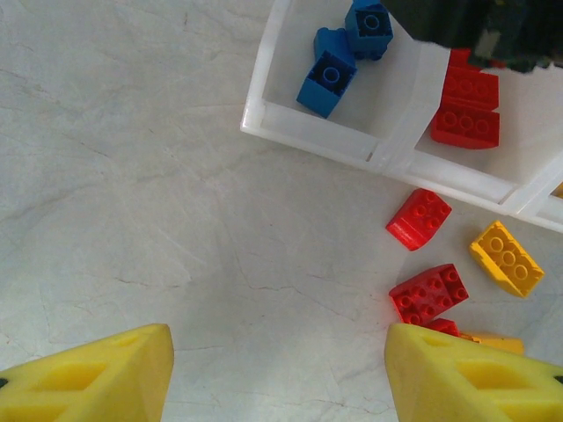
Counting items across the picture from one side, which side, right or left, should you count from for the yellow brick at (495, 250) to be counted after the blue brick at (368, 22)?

Left

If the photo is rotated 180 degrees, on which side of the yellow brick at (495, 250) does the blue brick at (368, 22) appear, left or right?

Right

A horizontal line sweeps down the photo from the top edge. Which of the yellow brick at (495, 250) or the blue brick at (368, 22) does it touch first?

The blue brick

